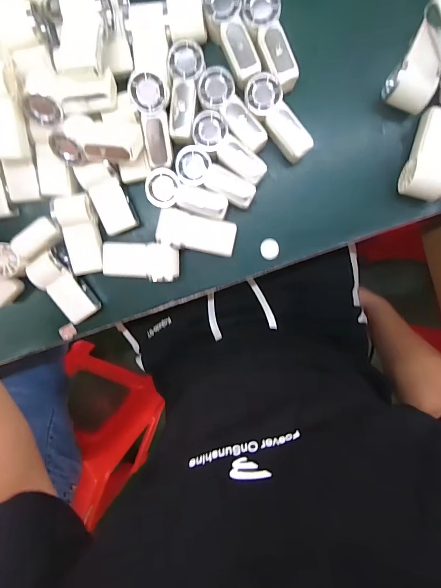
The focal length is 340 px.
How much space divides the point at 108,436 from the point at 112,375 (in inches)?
8.83

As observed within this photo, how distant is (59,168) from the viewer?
1.307 feet

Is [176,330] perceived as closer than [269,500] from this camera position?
No

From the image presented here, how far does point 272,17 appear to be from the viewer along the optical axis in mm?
345

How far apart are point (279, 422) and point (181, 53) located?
387mm

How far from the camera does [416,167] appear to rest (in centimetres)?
36.4

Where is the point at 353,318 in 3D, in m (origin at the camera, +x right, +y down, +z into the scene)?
(0.209, 0.038, 0.531)

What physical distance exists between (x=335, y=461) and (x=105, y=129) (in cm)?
40.4

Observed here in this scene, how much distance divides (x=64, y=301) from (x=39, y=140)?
0.624 ft

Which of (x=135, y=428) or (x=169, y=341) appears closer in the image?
(x=169, y=341)

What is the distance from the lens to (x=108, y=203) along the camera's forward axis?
403 millimetres

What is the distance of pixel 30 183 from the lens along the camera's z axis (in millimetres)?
406

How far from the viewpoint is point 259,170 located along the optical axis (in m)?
0.38

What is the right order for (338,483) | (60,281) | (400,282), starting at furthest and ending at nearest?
(400,282), (60,281), (338,483)

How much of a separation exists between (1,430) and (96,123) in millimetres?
350

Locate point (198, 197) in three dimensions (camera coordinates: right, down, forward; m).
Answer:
(-0.025, -0.110, 0.386)

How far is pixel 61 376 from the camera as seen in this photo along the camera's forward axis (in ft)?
2.46

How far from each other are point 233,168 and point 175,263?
12.8 cm

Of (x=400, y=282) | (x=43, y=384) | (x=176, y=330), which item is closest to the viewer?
(x=176, y=330)

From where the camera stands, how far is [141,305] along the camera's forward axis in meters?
0.47

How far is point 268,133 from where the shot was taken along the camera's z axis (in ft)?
1.22

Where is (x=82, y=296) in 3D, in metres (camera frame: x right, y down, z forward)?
(-0.175, 0.004, 0.428)
